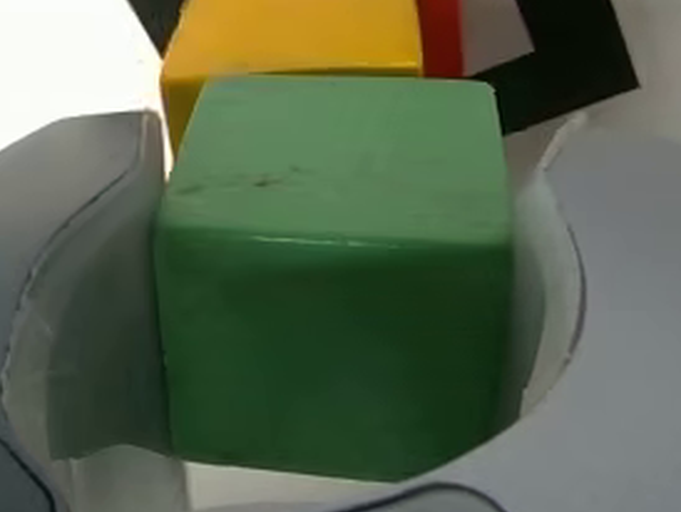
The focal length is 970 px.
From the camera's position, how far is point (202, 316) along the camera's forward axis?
0.360 ft

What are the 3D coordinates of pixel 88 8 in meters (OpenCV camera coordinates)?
(-0.060, -0.059, 0.224)

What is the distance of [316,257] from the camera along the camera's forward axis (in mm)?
104

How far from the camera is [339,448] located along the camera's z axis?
0.392ft

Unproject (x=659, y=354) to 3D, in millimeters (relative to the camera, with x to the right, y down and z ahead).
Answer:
(22, 7, 75)

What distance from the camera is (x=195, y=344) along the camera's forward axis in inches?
4.41

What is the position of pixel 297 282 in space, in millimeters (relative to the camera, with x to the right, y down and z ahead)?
(-5, 3, 106)

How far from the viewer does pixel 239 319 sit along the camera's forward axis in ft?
0.36

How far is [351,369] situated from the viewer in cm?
11.2

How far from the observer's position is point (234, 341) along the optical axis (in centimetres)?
11.1

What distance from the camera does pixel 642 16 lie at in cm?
22.4

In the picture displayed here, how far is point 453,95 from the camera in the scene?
0.13 metres

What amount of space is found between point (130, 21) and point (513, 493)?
0.610 ft
